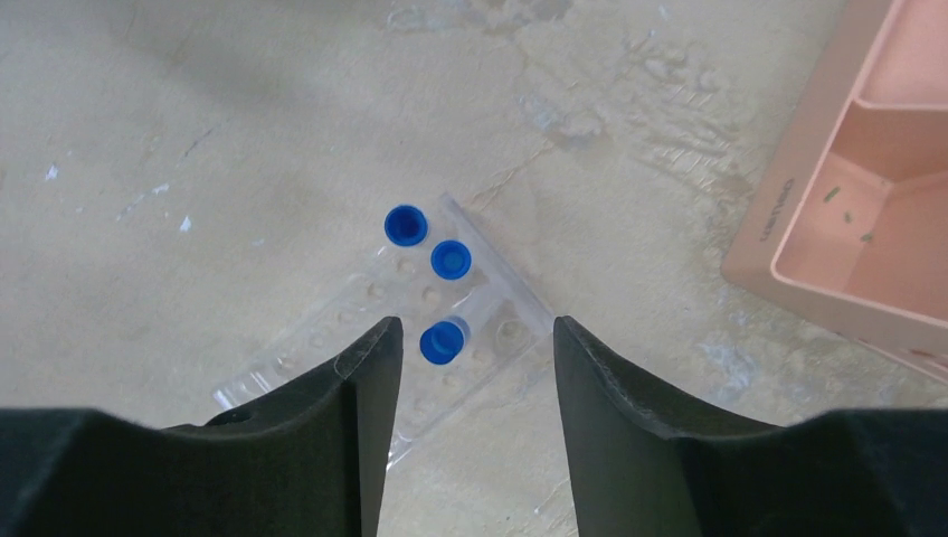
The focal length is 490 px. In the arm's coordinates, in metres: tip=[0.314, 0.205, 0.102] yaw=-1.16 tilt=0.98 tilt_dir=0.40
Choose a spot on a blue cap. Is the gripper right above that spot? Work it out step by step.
Blue cap: pixel (406, 223)
Going straight down, the gripper lands at: (476, 321)
Gap right in the picture ≈ -0.022 m
Gap up in the picture ≈ 0.032 m
Picture right, in the arm's axes = (cos(yaw), sin(yaw)) = (cos(-1.16), sin(-1.16)) = (0.399, -0.917)
Picture up, in the arm's axes = (-sin(yaw), cos(yaw)) = (0.917, 0.399)
Move = gap right × picture right + gap up × picture up = -0.022 × (0.399, -0.917) + 0.032 × (0.917, 0.399) = (0.021, 0.033) m
New position = tip + move = (0.314, 0.205) + (0.021, 0.033) = (0.335, 0.238) m
Length of the move = √(0.021² + 0.033²) = 0.039 m
Lined up (within 0.02 m)? 0.039 ≥ 0.02, so no
